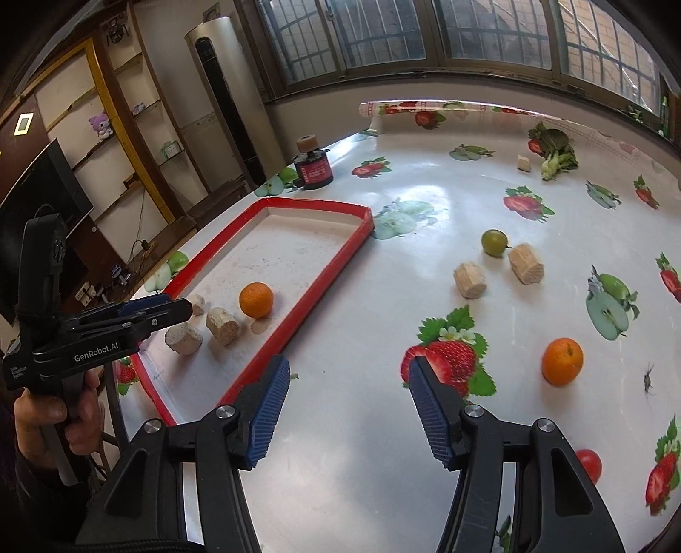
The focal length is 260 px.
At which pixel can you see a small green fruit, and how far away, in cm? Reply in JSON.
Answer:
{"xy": [494, 243], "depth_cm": 21.9}

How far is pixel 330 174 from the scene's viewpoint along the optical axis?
0.417 metres

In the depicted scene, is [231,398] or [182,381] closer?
[231,398]

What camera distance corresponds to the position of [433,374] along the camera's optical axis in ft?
0.321

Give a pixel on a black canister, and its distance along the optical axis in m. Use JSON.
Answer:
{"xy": [314, 168], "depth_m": 0.392}

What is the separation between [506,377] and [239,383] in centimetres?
19.9

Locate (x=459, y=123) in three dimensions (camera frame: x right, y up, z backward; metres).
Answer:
(0.245, 0.371, -0.445)

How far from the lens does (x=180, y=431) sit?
0.216ft

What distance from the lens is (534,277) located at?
195 millimetres

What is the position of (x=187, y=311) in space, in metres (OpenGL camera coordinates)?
(-0.128, -0.014, -0.181)

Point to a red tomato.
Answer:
(590,464)

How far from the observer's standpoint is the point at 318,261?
28.6 cm

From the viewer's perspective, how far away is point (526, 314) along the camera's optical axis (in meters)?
0.184

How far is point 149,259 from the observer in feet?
4.769

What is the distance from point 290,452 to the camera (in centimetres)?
16.2

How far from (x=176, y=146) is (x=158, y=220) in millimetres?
606

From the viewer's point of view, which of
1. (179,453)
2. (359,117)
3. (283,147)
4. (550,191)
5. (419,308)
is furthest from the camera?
(283,147)

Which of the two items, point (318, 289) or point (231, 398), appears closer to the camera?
point (231, 398)

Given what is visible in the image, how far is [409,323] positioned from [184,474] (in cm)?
24.3

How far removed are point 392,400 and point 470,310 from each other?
99 mm
